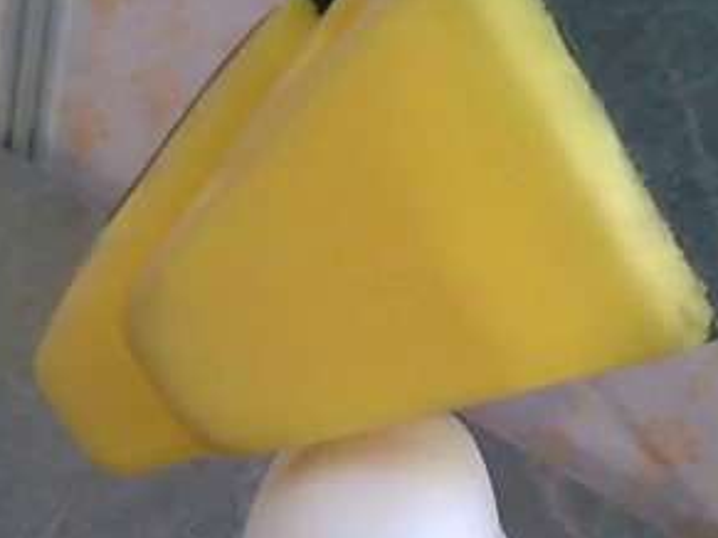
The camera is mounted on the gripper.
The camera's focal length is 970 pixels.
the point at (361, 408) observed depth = 2.8 in.
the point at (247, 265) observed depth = 2.7 in.
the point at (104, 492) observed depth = 22.5 in.
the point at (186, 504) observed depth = 23.0 in.
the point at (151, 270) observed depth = 2.9 in.
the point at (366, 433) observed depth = 3.0 in.
